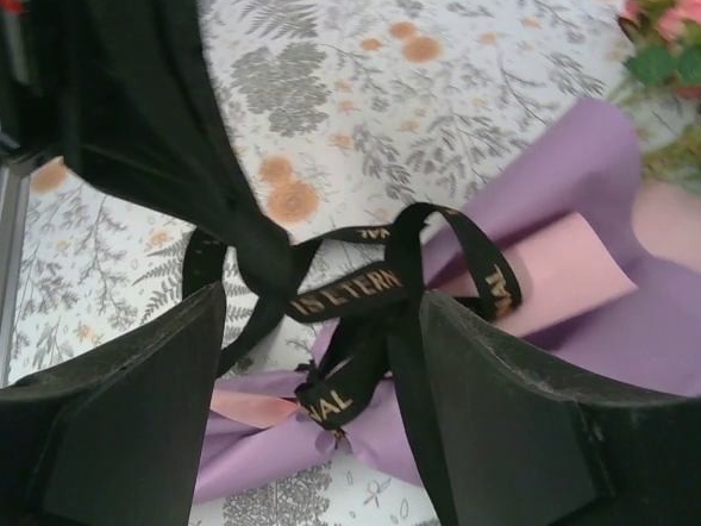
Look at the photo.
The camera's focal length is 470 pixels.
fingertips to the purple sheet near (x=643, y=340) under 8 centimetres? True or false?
False.
